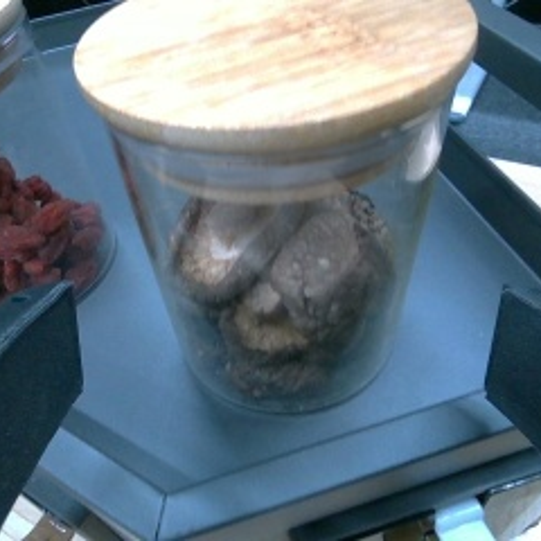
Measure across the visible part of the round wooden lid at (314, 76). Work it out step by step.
Actual size ≈ 5.7 cm
Edges: (77, 76), (458, 76)
Apparent size = 458 - 77 = 381 px
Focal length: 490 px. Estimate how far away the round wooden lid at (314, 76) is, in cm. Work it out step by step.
Depth = focal length · actual size / apparent size = 490 · 5.7 / 381 = 7.3 cm
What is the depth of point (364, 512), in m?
0.115
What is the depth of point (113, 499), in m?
0.101
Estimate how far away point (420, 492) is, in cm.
11.7
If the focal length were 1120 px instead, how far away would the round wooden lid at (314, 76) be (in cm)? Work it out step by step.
Depth = focal length · actual size / apparent size = 1120 · 5.7 / 381 = 16.8 cm
